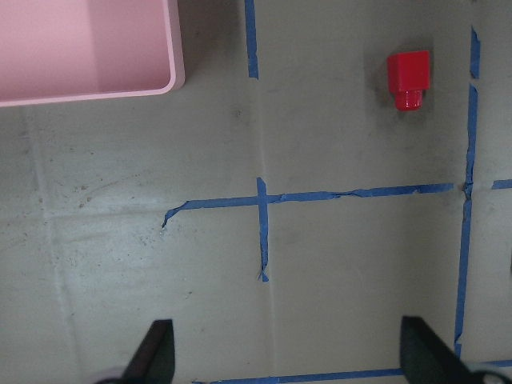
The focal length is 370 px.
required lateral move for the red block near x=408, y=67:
right
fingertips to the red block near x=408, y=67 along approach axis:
23 cm
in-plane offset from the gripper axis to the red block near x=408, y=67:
14 cm right; 16 cm up
